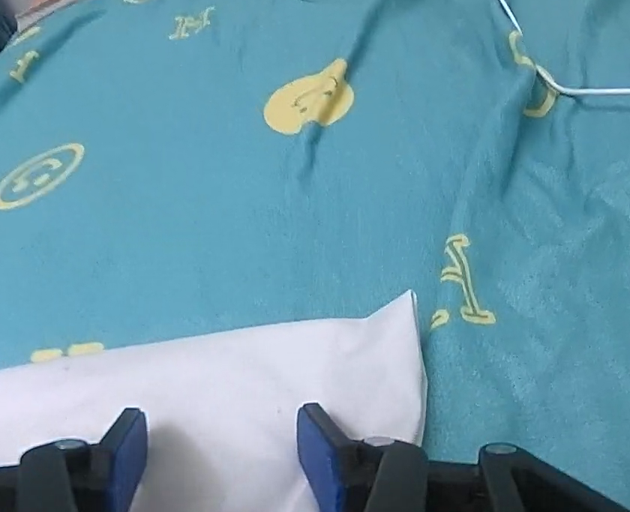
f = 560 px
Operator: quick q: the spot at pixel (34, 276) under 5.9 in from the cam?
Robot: no
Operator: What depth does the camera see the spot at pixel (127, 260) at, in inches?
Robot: 11.0 in
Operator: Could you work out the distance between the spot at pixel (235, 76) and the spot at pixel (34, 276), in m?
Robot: 0.204 m
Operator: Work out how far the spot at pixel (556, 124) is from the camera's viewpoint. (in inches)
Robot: 12.2 in
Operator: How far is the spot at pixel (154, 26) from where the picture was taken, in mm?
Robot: 507 mm
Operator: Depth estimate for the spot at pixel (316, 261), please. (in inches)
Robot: 9.9 in
